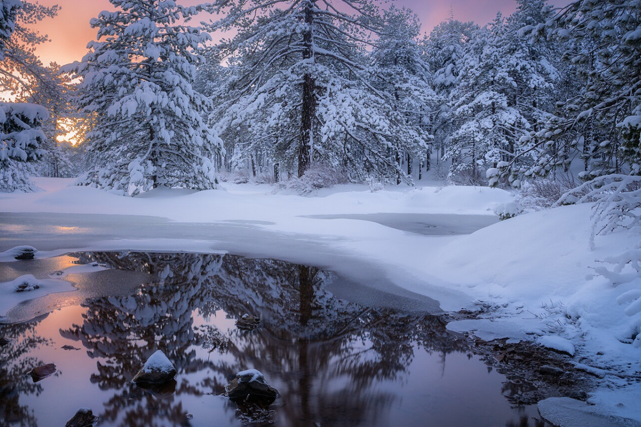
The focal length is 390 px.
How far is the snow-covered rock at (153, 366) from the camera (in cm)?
330.3
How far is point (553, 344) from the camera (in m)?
3.760
